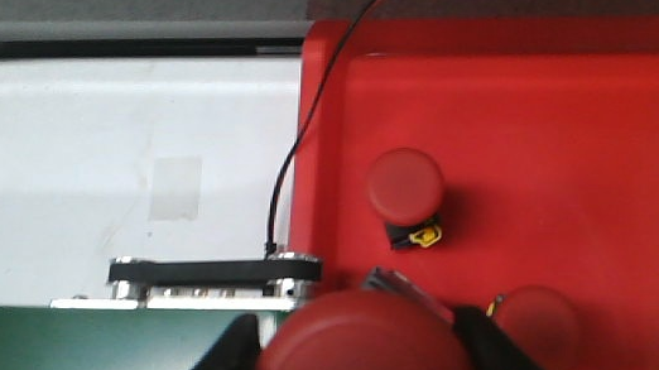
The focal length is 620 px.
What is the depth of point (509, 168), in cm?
36.4
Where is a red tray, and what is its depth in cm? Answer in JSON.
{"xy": [592, 142], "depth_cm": 36.5}
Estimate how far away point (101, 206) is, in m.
0.387
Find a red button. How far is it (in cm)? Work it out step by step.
Location: (404, 179)
Edge pixels: (388, 151), (423, 220)
Span in the image = sqrt((423 - 388)^2 + (220 - 151)^2) = 77 px
Physical span: about 3.7 cm
Depth = focal length * physical span / span in the image = 620 * 3.7 / 77 = 29.8 cm
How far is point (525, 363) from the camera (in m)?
0.091
